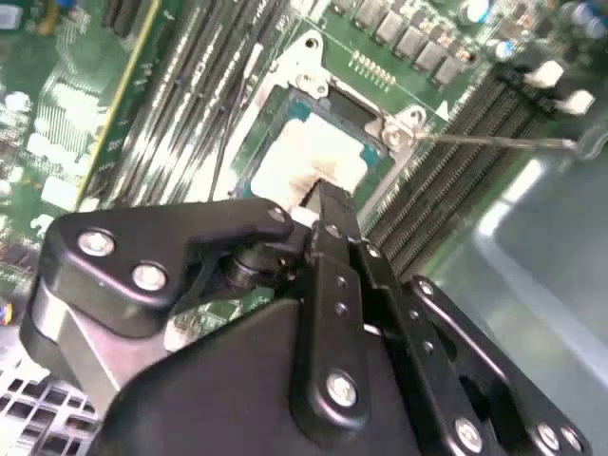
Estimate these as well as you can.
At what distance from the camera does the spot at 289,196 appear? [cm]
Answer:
Approximately 17.7cm.
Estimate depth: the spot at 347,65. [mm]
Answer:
Approximately 160mm.
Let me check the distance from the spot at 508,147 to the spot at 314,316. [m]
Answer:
Approximately 0.152m.
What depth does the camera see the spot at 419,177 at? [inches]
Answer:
Approximately 7.3in.
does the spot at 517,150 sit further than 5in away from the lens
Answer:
Yep.
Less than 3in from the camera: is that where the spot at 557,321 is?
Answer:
Nope.
